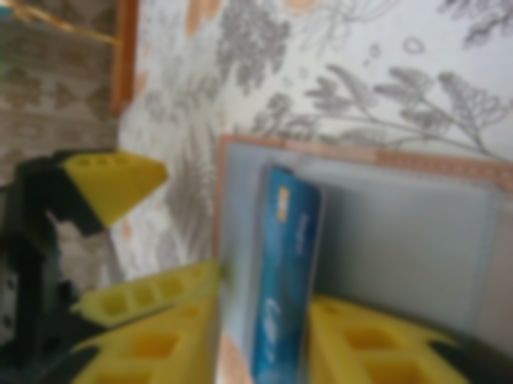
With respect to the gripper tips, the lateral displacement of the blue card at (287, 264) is 0.3 inches to the right.
